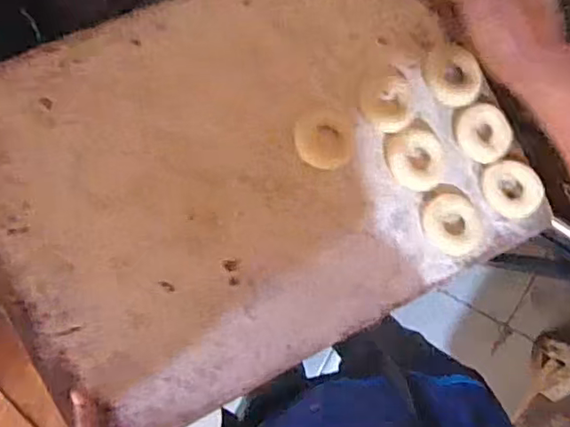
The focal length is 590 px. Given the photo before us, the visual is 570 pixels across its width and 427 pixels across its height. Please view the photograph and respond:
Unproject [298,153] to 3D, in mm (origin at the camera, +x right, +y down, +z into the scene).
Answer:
(17, -66, 671)

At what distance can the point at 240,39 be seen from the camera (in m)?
0.693

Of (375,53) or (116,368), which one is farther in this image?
(375,53)

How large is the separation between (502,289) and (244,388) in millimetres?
1177

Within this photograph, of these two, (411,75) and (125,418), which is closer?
(125,418)

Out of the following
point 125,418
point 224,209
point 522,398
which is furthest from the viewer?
point 522,398

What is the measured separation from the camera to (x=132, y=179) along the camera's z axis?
643 millimetres

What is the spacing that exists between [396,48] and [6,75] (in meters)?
0.431

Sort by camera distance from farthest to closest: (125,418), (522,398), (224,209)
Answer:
1. (522,398)
2. (224,209)
3. (125,418)

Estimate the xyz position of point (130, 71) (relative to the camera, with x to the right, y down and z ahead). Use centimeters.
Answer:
(-16.6, -15.1, 66.3)

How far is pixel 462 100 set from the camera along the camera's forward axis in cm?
70.3

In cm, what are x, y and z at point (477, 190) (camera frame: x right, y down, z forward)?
(22.8, -2.6, 68.9)

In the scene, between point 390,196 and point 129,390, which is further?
point 390,196

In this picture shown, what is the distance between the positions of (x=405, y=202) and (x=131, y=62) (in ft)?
1.111

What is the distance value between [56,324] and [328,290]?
287mm

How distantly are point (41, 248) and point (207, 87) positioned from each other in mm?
248

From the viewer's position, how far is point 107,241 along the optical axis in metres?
0.626

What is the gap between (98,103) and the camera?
65.0 centimetres

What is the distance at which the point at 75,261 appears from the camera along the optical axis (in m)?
0.620

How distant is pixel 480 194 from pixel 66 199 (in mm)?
463

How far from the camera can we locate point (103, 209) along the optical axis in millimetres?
630

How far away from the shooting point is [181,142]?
26.06 inches

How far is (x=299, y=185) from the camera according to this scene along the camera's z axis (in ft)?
2.181
